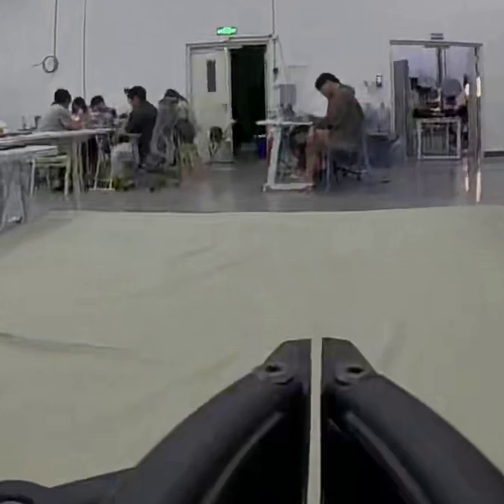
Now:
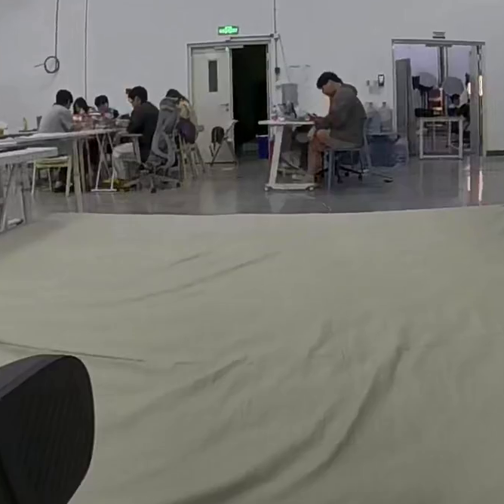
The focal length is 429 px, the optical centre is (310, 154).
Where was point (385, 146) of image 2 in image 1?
[383, 147]
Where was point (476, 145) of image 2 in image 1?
[474, 146]
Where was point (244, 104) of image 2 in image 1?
[243, 104]
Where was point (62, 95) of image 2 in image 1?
[60, 94]
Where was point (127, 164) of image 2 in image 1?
[125, 164]
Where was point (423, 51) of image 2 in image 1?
[421, 52]
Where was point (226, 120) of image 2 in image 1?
[225, 120]
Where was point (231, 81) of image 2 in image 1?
[229, 81]
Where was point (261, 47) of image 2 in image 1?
[259, 48]
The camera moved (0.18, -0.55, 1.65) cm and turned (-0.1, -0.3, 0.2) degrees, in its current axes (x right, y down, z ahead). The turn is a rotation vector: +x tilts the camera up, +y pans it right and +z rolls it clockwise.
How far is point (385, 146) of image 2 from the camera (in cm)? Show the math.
Match in image 1: (383, 147)
Lens distortion: small
Corrected for the turn = (383, 147) rotated by (0.1, 0.3, -0.2) degrees = (385, 146)
Parallax in x = 385 − 385 = 0 px, too small to triangulate
Depth ≈ 619.9 cm
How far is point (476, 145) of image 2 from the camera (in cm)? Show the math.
Match in image 1: (474, 146)
Lens distortion: too large to triangulate
Depth ≈ 727.3 cm
